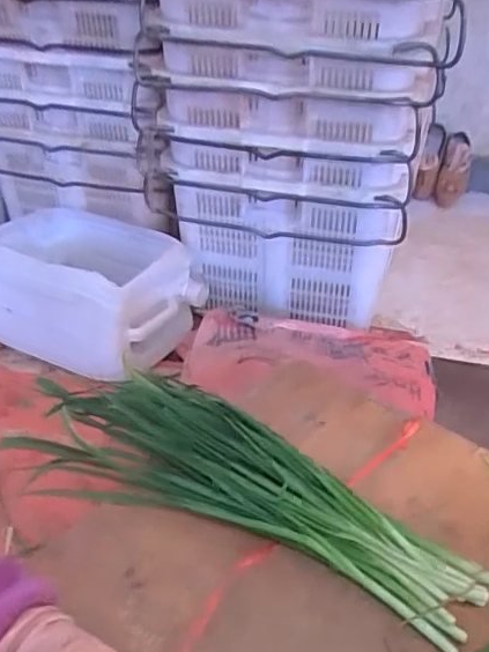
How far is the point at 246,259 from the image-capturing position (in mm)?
1353

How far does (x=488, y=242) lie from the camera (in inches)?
74.96

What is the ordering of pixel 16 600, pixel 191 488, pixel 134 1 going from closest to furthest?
1. pixel 16 600
2. pixel 191 488
3. pixel 134 1

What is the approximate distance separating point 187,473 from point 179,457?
0.02m

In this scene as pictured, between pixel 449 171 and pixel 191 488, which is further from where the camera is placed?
pixel 449 171

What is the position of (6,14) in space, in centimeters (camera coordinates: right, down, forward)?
(-42.2, -55.2, 117.1)

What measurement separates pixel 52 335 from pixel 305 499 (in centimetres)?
78.8

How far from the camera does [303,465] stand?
568mm

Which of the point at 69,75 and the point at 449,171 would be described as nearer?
the point at 69,75

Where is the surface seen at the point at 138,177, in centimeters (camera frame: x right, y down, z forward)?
(-21.7, -30.2, 132.7)

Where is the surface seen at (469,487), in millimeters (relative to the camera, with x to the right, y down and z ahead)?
(211, 151, 593)

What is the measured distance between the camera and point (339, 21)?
1.00 m

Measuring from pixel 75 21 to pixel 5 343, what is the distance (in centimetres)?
61.4

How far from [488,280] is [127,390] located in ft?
4.32

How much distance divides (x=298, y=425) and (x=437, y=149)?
1.76 m

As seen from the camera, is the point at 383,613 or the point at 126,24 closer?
the point at 383,613

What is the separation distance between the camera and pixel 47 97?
4.190 ft

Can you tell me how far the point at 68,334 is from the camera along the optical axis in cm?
117.3

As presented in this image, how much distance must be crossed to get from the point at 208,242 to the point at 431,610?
0.97 meters

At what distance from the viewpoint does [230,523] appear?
545mm

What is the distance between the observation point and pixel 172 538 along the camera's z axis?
1.783 ft

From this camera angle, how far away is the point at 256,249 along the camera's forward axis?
4.341 ft

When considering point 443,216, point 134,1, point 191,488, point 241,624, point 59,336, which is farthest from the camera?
point 443,216
